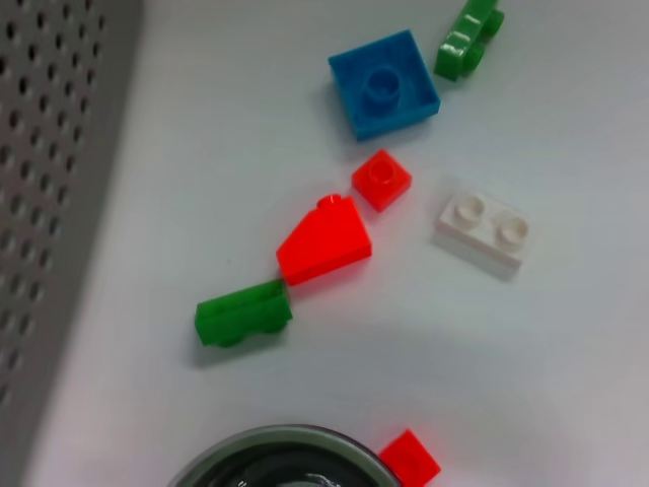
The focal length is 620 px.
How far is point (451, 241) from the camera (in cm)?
21.7
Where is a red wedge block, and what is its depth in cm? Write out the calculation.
Location: (322, 242)
Opposite edges: (277, 254), (362, 221)
Size in pixels = sqrt((362 - 277)**2 + (254 - 221)**2) = 91 px
True size ~ 3.1 cm
Depth = focal length * true size / size in pixels = 620 * 3.1 / 91 = 21.1 cm
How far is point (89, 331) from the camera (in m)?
0.221
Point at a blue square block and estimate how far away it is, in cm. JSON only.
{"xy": [384, 83], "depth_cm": 22.7}
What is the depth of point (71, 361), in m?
0.218
